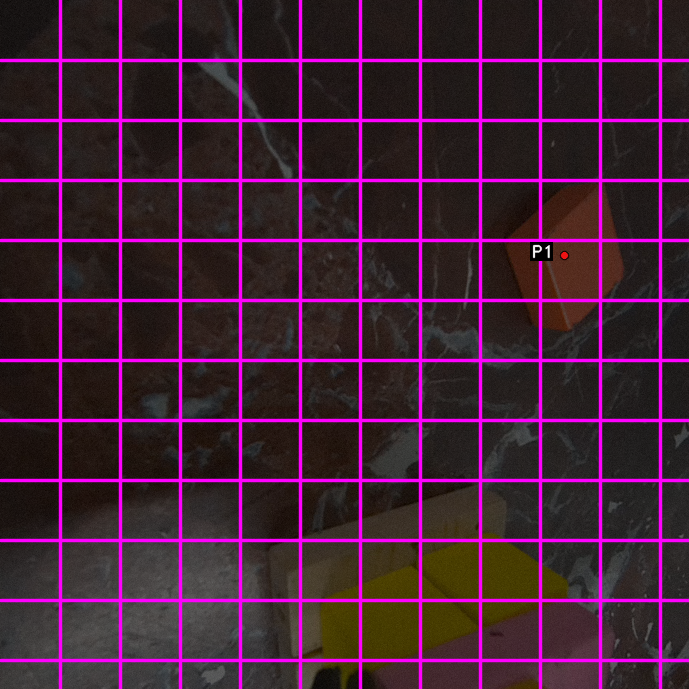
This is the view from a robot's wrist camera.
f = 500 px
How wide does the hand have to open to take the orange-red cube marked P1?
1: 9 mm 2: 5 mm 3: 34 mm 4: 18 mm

3

